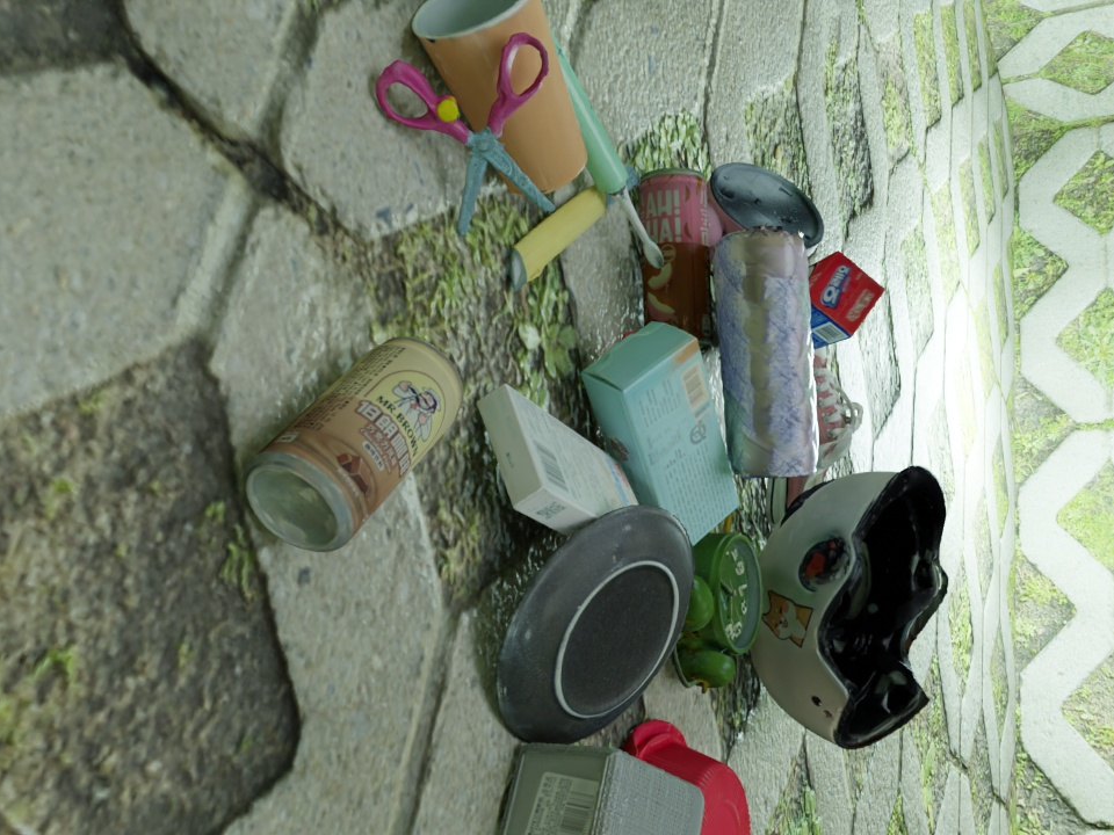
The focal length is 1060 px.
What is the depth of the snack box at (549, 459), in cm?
70.8
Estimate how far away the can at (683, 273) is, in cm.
88.8
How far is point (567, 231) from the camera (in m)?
0.779
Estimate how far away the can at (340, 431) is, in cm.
53.1
